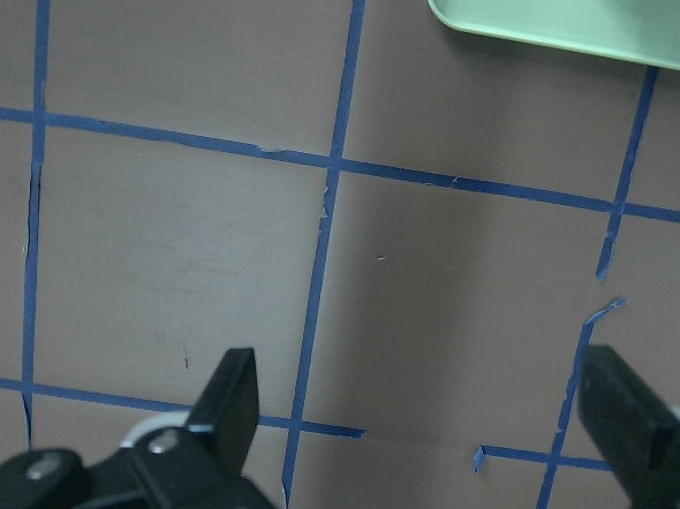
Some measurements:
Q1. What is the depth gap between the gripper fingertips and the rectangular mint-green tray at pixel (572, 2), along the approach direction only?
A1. 29.4 centimetres.

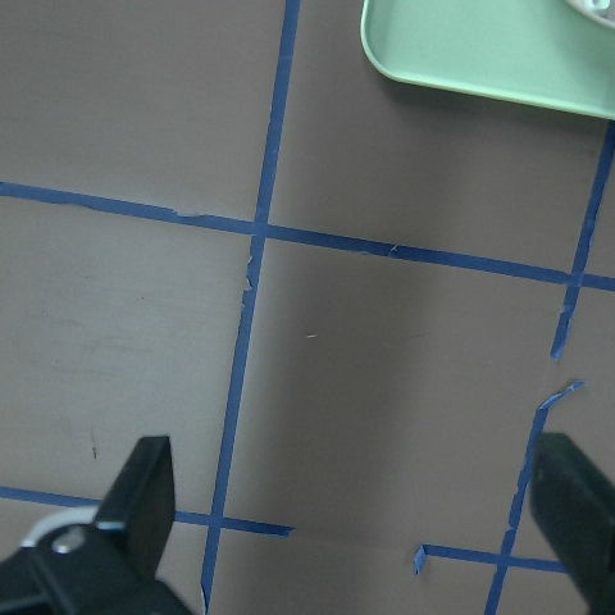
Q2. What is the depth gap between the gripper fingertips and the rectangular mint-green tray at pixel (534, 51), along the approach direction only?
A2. 29.2 centimetres.

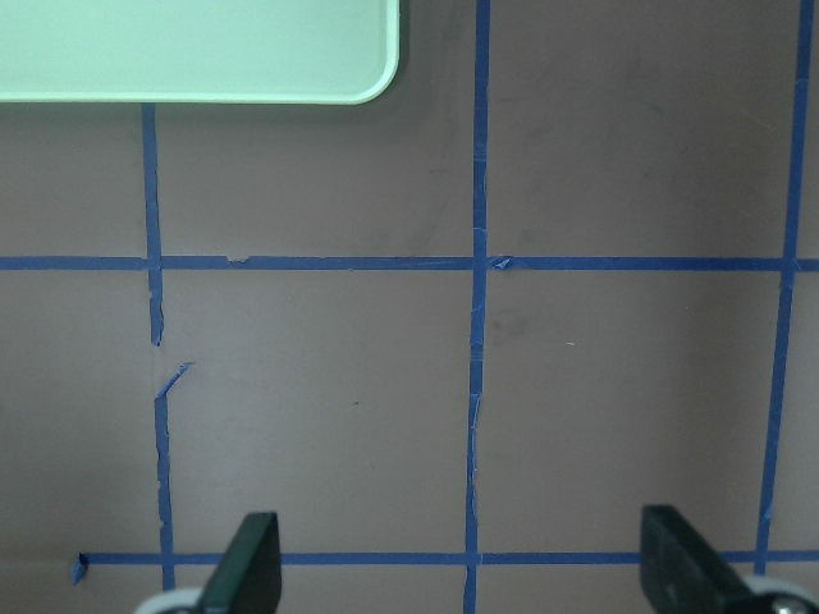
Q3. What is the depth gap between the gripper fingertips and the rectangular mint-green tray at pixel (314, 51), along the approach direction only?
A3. 28.2 centimetres.

